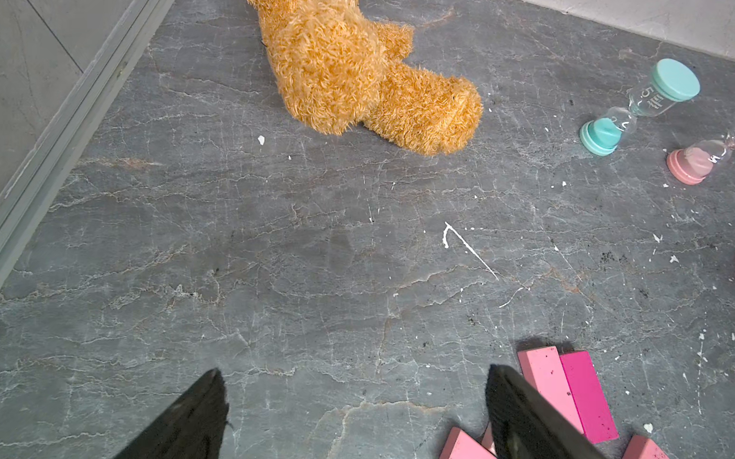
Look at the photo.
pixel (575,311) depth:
12.1 inches
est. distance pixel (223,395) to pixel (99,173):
11.3 inches
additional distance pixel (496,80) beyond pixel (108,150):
4.2 inches
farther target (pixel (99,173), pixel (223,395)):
Pixel (99,173)
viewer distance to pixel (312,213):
11.8 inches
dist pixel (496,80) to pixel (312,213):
11.2 inches
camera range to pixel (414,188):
12.8 inches
